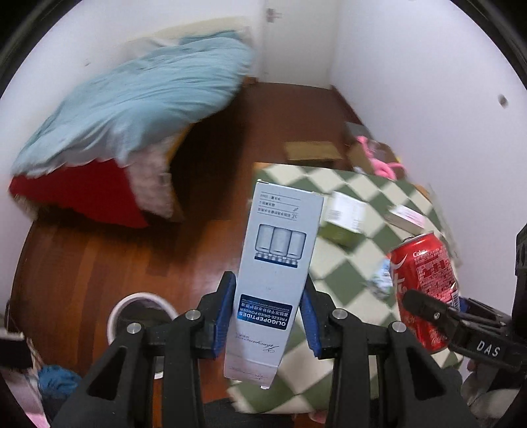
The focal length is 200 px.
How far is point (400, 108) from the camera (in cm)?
91.2
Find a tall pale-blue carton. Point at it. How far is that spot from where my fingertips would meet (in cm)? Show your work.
Where the fingertips would meet: pixel (265, 276), depth ≈ 13.1 cm
Tall pale-blue carton: pixel (275, 280), depth ≈ 9.7 cm
Ahead = object depth - fingertip depth = 9.7 - 13.1 = -3.4 cm
Right of the fingertips ≈ 0.5 cm
Down from the fingertips ≈ -0.7 cm
Distance = √(ahead² + right² + down²) = √((-3.4)² + 0.5² + (-0.7)²) = 3.5 cm
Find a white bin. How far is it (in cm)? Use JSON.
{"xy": [138, 312], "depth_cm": 51.1}
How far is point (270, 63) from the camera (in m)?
1.88
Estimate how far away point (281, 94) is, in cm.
187.1
